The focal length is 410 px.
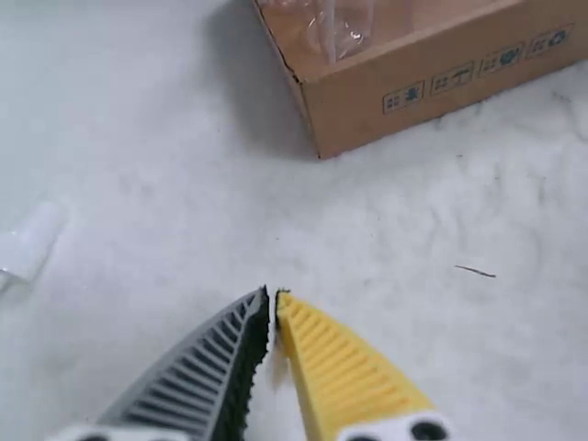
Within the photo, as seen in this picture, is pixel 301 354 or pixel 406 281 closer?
pixel 301 354

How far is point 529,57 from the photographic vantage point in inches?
6.73

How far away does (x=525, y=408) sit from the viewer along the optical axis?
0.137 m

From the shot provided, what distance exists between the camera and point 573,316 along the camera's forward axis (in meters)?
0.145

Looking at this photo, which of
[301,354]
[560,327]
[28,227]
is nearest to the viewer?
[301,354]

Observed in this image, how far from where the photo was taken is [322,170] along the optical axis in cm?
19.0

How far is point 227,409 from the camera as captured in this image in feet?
0.289

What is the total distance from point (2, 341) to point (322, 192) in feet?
0.532

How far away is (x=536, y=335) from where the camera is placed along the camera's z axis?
5.69 inches

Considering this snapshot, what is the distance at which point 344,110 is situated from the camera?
0.547ft

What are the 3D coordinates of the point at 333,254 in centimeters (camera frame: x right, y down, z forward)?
(1.6, 1.3, 17.2)

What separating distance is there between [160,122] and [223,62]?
0.049m

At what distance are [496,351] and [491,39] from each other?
0.114 m

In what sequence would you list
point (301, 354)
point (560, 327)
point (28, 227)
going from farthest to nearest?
point (28, 227)
point (560, 327)
point (301, 354)

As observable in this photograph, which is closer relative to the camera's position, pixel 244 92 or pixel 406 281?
pixel 406 281

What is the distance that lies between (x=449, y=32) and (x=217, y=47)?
0.138 m

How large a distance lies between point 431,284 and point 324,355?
7.2 centimetres

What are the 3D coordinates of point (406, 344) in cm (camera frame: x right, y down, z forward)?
(4.1, 4.4, 15.2)

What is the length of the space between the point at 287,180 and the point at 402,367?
0.093 meters

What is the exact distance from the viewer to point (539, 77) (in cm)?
18.5

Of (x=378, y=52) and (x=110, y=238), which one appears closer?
(x=378, y=52)

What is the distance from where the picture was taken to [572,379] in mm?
137

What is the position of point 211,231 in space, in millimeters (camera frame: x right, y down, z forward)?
(-38, 4, 189)
